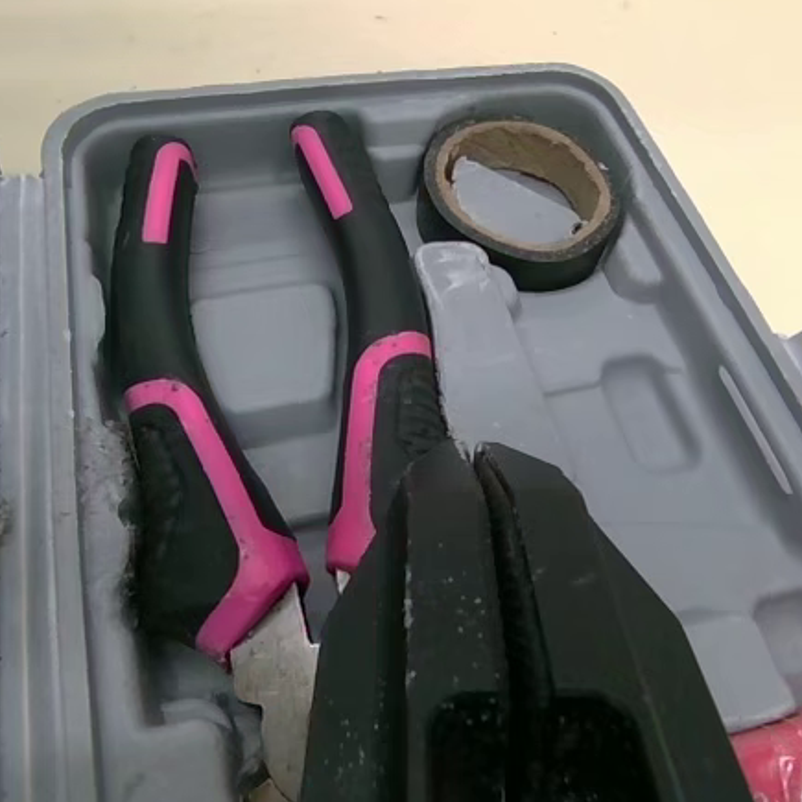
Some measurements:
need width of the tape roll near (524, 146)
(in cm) Roughly 4.2 centimeters.
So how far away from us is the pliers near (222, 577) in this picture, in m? Roughly 0.095 meters.
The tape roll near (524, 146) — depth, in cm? Roughly 15.6 centimeters.
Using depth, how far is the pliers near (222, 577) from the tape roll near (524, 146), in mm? Roughly 111 millimeters.
